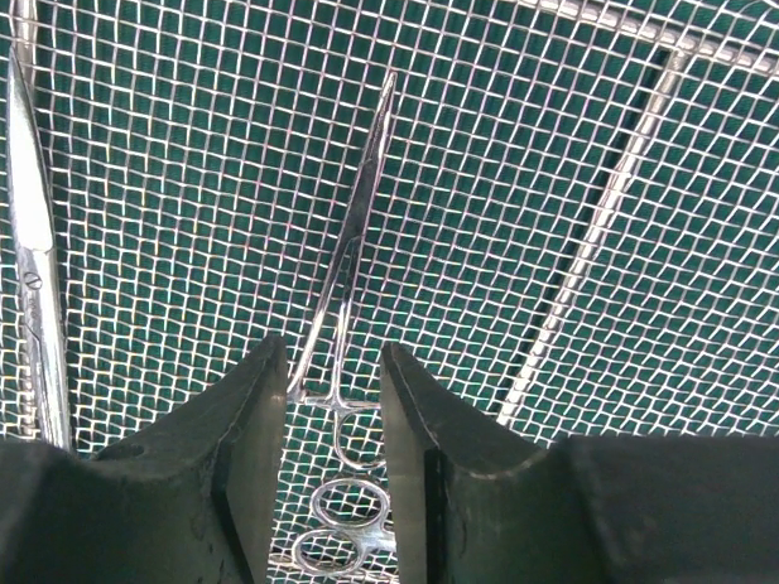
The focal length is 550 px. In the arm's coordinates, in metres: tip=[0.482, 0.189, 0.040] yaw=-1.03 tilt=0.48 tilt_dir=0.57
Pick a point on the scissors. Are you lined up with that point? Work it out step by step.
Scissors: at (27, 177)
Going straight down, the gripper lands at: (332, 324)
Offset right in the image ≈ -0.080 m
Offset up in the image ≈ 0.046 m
Image right, in the arm's axes = (cos(yaw), sin(yaw)) = (cos(-1.03), sin(-1.03)) = (0.515, -0.857)
Image up, in the arm's axes = (-sin(yaw), cos(yaw)) = (0.857, 0.515)
Move = offset right × image right + offset up × image up = -0.080 × (0.515, -0.857) + 0.046 × (0.857, 0.515) = (-0.002, 0.092) m
New position = tip + move = (0.482, 0.189) + (-0.002, 0.092) = (0.480, 0.281) m
Distance to move = √((-0.002)² + 0.092²) = 0.092 m
Lined up (within 0.02 m)? 0.092 ≥ 0.02, so no
